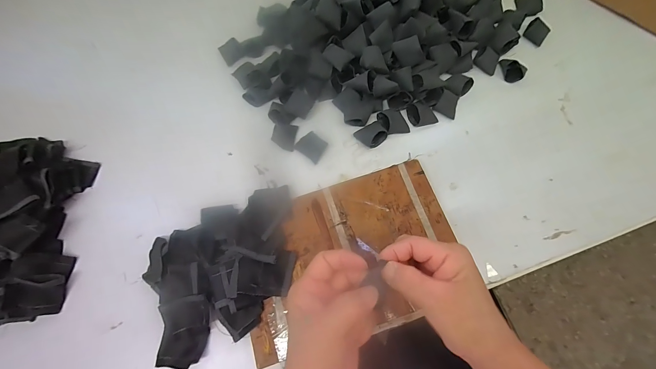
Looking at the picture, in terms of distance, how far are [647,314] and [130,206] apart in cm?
163.9

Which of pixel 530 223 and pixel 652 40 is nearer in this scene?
pixel 530 223

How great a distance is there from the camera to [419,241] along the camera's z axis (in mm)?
231

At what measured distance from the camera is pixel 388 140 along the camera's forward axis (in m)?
0.406

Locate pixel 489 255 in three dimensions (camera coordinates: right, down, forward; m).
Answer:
(0.205, 0.091, 0.352)

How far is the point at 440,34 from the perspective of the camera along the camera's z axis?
1.333ft

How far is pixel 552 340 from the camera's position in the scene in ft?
3.187

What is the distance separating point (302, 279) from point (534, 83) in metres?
0.466

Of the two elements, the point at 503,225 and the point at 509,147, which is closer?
the point at 503,225

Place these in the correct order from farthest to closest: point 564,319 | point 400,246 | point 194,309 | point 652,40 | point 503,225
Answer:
point 564,319, point 652,40, point 503,225, point 194,309, point 400,246

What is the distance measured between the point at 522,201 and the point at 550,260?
0.079m

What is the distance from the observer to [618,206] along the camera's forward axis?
37.5 cm

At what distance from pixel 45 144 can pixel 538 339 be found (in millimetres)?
1424

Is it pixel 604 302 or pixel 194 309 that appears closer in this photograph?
pixel 194 309

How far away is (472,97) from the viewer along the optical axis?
42.6 cm

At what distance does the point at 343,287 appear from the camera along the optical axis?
23.4 cm

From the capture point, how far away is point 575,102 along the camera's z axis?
422 millimetres

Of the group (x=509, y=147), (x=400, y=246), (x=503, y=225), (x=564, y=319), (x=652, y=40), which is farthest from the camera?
(x=564, y=319)

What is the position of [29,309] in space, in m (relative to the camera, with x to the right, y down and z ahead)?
(-0.355, 0.148, 0.328)

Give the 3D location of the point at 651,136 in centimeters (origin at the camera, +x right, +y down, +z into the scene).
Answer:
(47.1, -6.9, 40.3)

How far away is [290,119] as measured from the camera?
41.1 centimetres

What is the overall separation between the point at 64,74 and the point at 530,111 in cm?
79.0

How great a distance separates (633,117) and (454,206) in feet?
1.039
